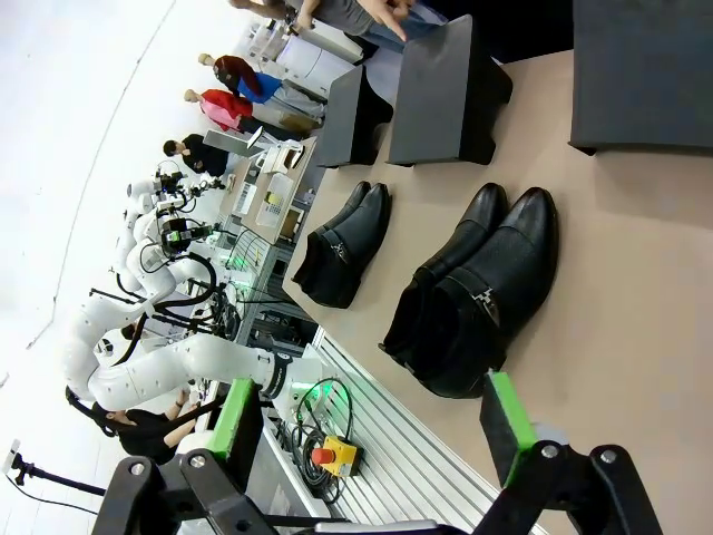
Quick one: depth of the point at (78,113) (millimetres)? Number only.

2785

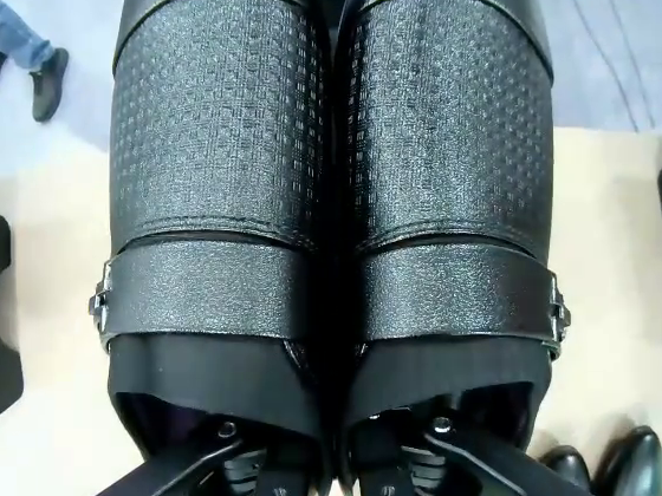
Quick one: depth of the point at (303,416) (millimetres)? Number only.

96

